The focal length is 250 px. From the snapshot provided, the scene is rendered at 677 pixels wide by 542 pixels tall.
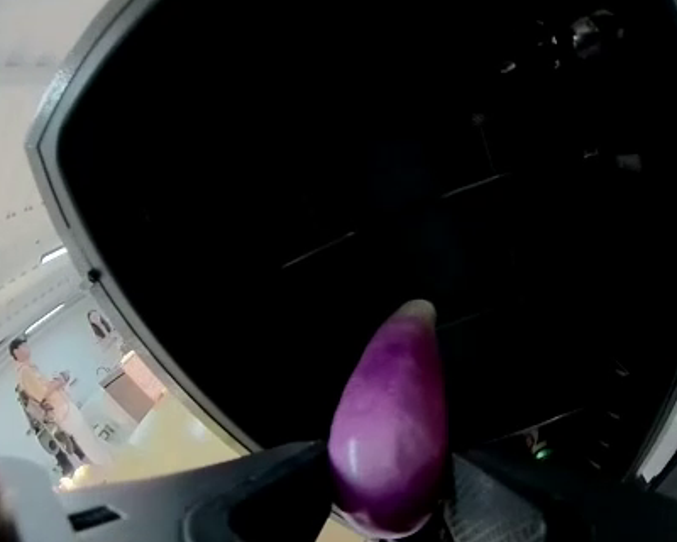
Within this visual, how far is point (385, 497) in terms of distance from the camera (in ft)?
0.21

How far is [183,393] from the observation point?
14.9 cm

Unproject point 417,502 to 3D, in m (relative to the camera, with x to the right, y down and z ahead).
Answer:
(0.023, 0.078, 0.062)

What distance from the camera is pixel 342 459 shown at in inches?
2.94

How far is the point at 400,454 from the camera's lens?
0.226ft

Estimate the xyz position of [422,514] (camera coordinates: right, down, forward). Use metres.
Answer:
(0.026, 0.085, 0.062)

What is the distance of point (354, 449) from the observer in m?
0.07

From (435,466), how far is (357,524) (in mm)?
37

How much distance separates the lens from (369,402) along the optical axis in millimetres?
86

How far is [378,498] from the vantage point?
0.208 feet

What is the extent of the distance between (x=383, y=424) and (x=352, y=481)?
23 mm

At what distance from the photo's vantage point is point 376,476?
6.7cm

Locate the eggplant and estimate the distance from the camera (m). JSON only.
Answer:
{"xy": [391, 414], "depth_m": 0.079}
